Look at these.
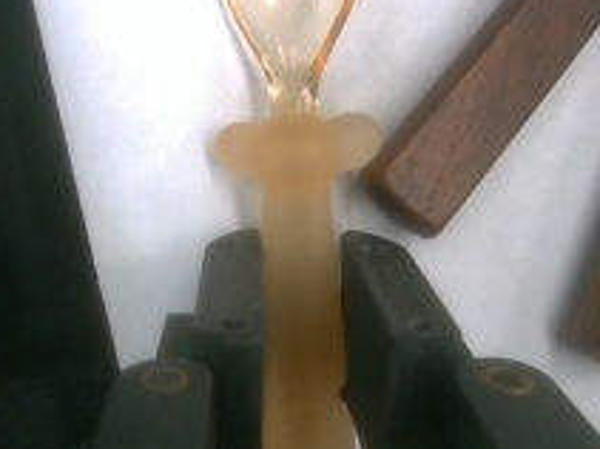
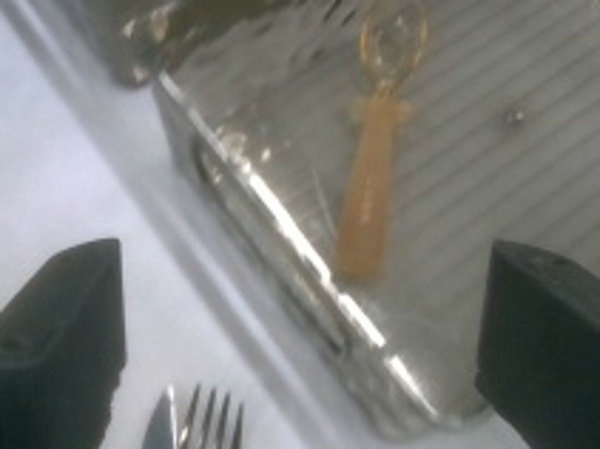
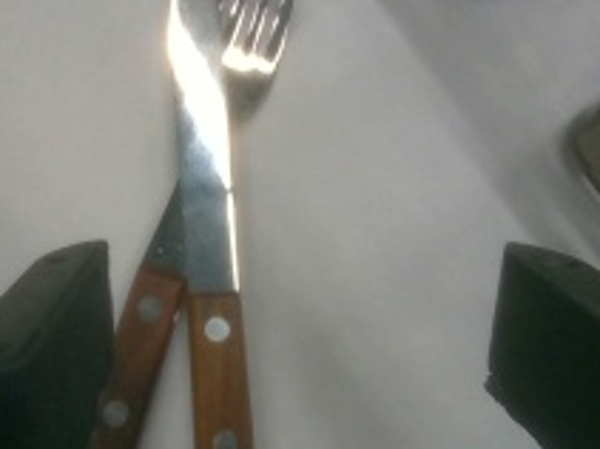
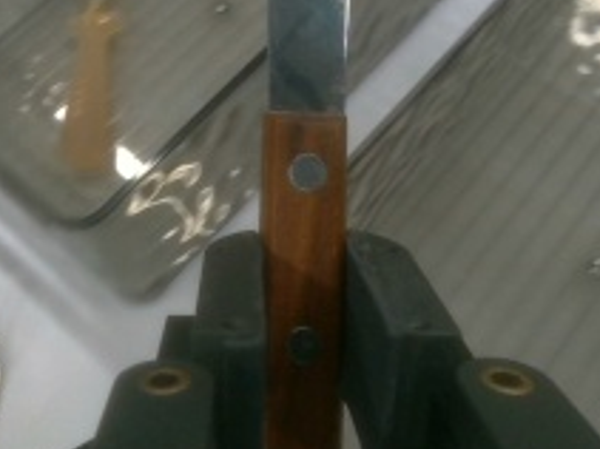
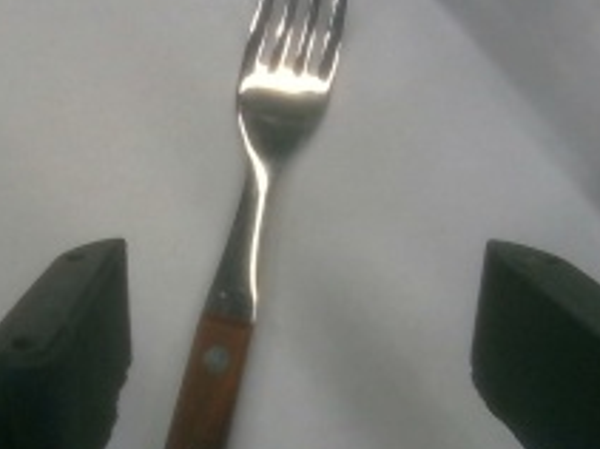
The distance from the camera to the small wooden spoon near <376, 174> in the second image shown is 25 centimeters.
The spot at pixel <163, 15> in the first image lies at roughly 11 centimeters from the camera.
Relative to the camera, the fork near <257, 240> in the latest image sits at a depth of 16 centimeters.
